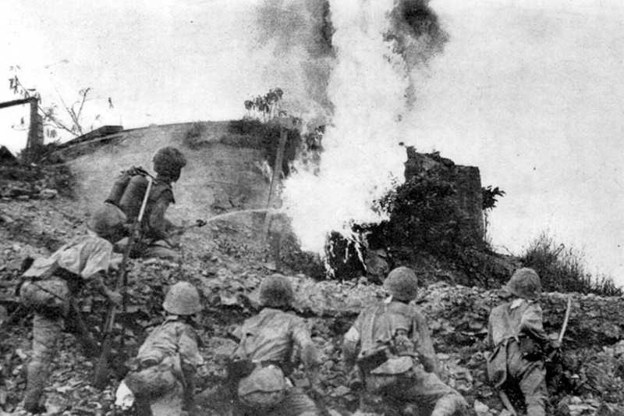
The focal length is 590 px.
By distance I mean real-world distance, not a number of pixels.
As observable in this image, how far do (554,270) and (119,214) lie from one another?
16.3 metres

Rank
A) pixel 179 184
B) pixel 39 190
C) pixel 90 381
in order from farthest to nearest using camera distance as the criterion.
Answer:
pixel 179 184, pixel 39 190, pixel 90 381

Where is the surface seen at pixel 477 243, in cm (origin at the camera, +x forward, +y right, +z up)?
(1644, 459, -99)

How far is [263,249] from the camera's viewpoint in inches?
598

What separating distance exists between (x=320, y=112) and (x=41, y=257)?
34.8 ft

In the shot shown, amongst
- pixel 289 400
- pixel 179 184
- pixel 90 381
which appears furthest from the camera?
pixel 179 184

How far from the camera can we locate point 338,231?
14.3 metres

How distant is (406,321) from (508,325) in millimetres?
1593

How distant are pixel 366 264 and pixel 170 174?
653 centimetres

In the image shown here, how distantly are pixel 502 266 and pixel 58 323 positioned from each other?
520 inches

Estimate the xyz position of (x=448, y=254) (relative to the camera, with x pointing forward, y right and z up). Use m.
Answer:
(15.98, 3.66, -1.24)

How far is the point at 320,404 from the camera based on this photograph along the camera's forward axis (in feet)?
19.5

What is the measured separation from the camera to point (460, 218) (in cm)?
1633

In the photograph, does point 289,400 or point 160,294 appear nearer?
point 289,400

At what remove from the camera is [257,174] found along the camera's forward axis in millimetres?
18719

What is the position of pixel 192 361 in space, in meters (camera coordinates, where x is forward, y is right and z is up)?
(5.52, -1.11, -1.43)

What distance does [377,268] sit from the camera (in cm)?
1443

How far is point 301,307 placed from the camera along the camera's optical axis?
8484 millimetres

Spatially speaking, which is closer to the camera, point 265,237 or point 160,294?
point 160,294

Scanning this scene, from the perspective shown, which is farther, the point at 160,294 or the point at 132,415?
the point at 160,294

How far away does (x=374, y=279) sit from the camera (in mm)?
14094

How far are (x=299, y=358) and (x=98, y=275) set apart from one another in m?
2.46

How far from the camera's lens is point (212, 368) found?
6.98m
